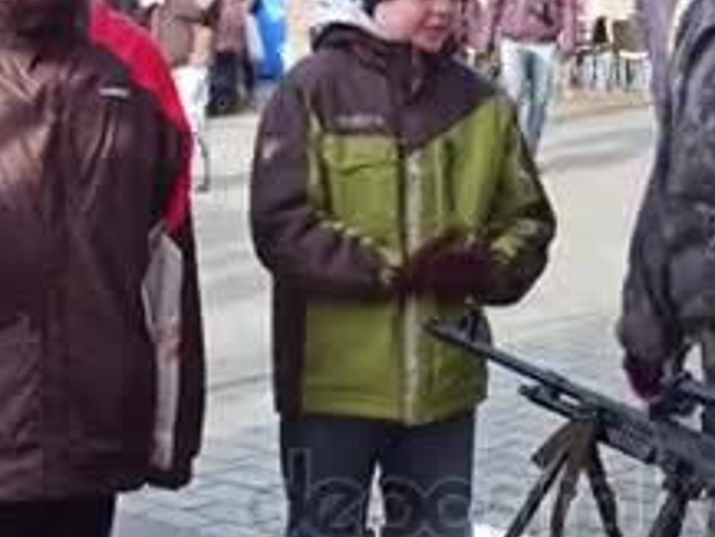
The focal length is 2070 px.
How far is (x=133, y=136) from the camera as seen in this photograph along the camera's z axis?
323cm

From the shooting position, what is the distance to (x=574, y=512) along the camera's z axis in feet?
16.5

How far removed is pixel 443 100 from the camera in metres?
3.56

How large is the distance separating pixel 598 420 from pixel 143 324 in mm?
800

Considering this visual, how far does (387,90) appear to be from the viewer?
3.54m

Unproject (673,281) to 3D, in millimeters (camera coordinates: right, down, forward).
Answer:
(501, 21, 3263)

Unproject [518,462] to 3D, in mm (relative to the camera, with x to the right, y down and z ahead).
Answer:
(459, 554, 5886)

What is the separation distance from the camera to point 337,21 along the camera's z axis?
3.60 meters

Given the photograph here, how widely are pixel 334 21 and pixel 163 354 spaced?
689mm

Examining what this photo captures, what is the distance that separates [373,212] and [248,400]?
10.9 ft

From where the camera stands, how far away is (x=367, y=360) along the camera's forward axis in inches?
139

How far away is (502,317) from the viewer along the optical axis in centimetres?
803

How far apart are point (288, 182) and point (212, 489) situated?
2.37 metres

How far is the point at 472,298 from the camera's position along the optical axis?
3547 millimetres

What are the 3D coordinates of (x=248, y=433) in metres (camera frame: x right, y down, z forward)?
(-0.33, 0.50, 6.34)

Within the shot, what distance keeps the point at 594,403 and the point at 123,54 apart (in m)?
0.97

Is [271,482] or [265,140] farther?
[271,482]

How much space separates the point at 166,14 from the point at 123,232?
35.3 feet

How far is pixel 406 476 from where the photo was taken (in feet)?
12.0

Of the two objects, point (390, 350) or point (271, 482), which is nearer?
point (390, 350)
